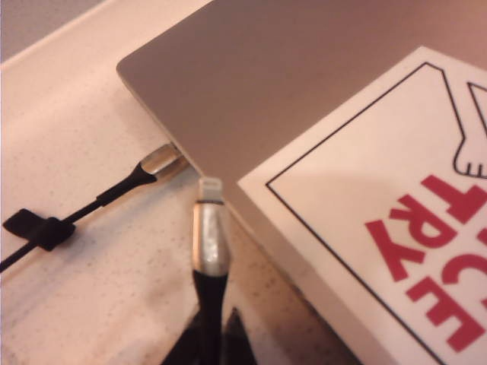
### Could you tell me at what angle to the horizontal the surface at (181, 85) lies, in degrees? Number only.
0

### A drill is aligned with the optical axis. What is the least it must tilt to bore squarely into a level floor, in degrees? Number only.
40

